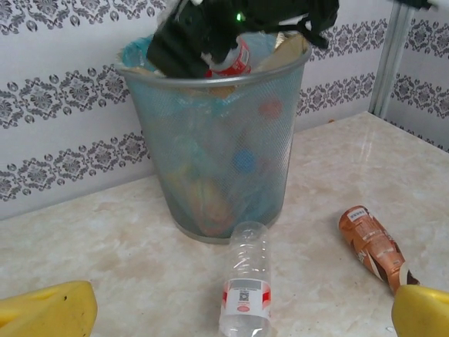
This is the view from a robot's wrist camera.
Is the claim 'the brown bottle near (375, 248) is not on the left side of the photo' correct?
yes
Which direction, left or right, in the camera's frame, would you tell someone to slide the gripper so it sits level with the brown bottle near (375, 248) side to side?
right
